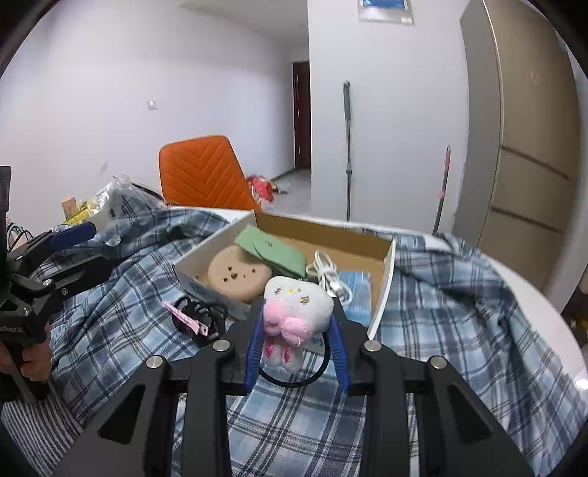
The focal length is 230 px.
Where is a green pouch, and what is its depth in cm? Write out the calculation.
Pixel: (254, 240)
Endpoints: (240, 233), (305, 267)
Size in pixels = sqrt((305 - 240)^2 + (267 - 233)^2) = 73 px
Actual size ≈ 9.5 cm
Distance = focal length * actual size / size in pixels = 230 * 9.5 / 73 = 29.9 cm
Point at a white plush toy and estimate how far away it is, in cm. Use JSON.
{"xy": [297, 308], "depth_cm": 10.7}
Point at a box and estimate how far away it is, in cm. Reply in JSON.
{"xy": [352, 250], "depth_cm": 33.3}
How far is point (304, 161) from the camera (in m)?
4.064
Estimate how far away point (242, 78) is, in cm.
222.4
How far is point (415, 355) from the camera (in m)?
0.182
